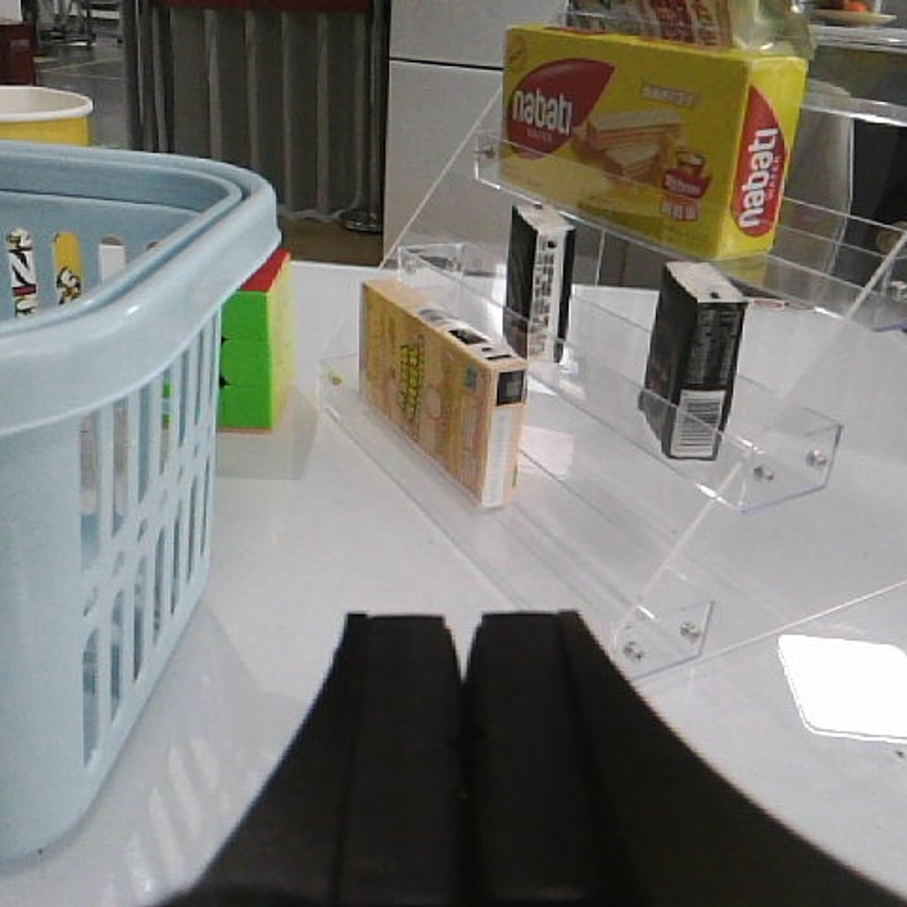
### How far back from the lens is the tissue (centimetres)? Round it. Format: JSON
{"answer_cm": 38}

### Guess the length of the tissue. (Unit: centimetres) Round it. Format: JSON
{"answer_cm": 8}

